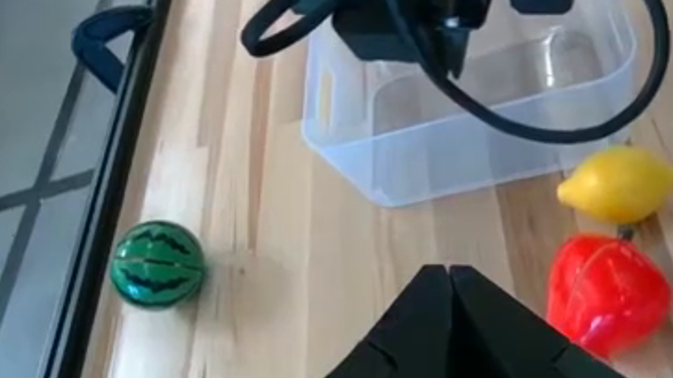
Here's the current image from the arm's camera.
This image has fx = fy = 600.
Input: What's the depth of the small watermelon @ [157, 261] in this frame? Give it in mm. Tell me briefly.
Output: The small watermelon @ [157, 261] sits 416 mm from the camera.
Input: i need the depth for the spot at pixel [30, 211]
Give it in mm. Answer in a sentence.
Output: In camera coordinates, the spot at pixel [30, 211] has a depth of 2263 mm.
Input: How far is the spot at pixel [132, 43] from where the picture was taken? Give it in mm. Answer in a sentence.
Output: From the viewpoint of this photo, the spot at pixel [132, 43] is 655 mm away.
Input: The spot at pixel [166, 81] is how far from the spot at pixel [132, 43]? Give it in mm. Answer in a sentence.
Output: The spot at pixel [132, 43] and the spot at pixel [166, 81] are 75 mm apart.
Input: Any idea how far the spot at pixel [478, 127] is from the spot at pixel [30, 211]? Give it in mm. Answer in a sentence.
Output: Measured in 3D, the distance from the spot at pixel [478, 127] to the spot at pixel [30, 211] is 2251 mm.
